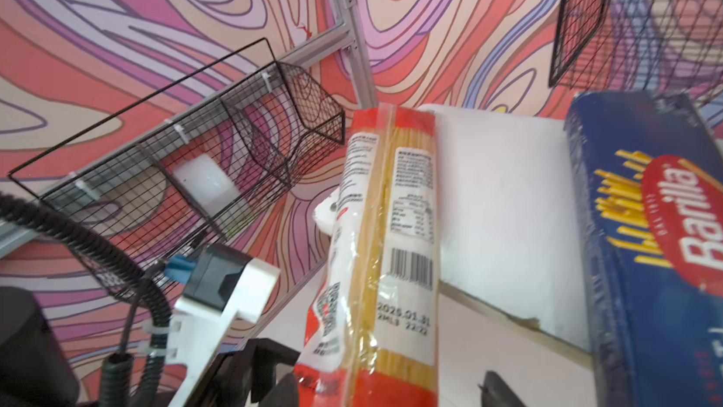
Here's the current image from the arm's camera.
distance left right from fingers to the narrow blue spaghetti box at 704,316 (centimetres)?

It's 12.2 centimetres to the right.

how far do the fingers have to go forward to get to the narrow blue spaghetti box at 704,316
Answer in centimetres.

That'd be 2.0 centimetres.

